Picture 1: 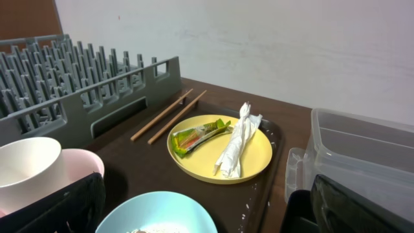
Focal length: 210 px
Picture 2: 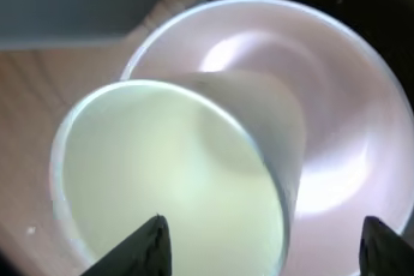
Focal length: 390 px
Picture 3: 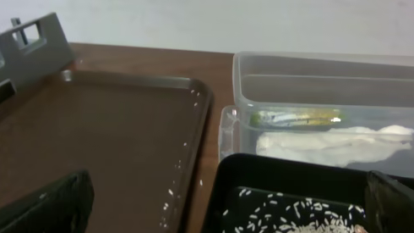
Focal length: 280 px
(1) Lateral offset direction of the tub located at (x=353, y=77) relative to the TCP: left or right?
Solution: I'd say right.
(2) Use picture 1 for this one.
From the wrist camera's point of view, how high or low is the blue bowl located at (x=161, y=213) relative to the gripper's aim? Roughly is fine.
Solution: Should be 13 cm down.
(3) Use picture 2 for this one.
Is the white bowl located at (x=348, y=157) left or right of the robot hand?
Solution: Hmm, right.
